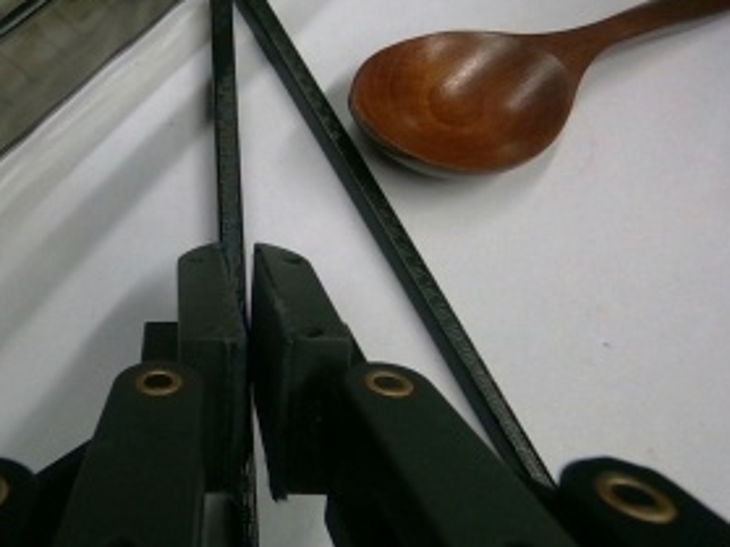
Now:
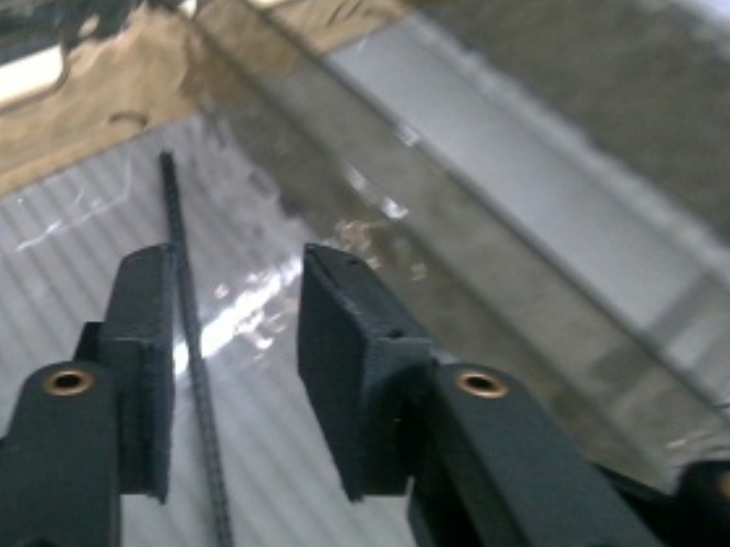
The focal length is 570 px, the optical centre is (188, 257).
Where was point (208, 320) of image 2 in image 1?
out of view
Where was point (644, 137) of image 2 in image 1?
out of view
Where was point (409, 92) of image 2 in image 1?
out of view
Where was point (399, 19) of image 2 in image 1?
out of view
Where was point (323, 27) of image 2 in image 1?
out of view
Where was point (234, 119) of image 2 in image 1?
out of view
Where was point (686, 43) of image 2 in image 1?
out of view
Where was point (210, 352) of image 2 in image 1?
out of view
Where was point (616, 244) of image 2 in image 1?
out of view
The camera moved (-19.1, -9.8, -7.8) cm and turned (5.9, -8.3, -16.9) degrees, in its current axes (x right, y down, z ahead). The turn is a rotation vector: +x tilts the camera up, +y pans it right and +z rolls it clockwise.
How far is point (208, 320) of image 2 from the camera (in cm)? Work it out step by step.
In image 1: out of view, so can't triangulate
Depth by eye ≈ 22.6 cm
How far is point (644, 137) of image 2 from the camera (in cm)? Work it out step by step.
In image 1: out of view, so can't triangulate
Depth by eye ≈ 27.0 cm
